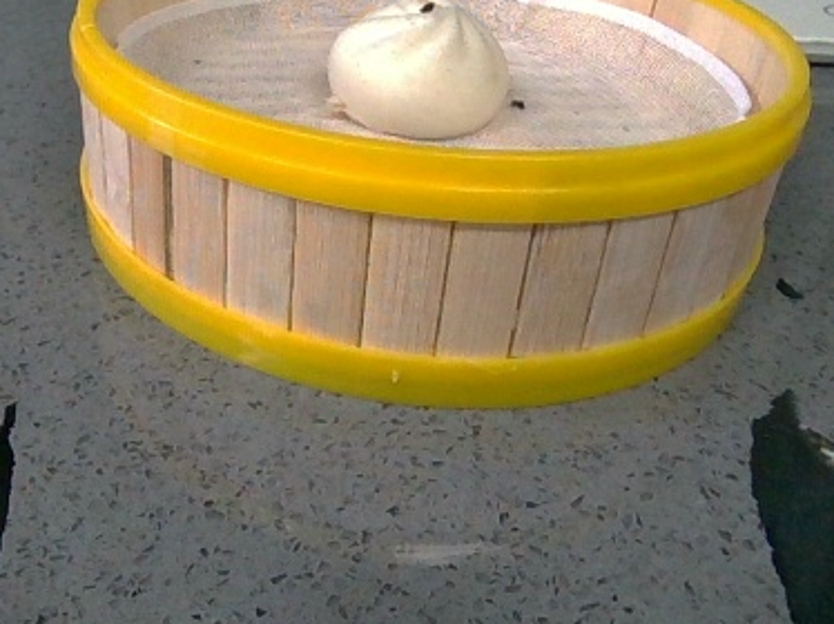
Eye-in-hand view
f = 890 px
The left/right displacement of the steamer located at x=440, y=235 relative to the tool tip is 2.3 centimetres right.
The approach depth from the fingertips to the steamer located at x=440, y=235 is about 9.0 centimetres.
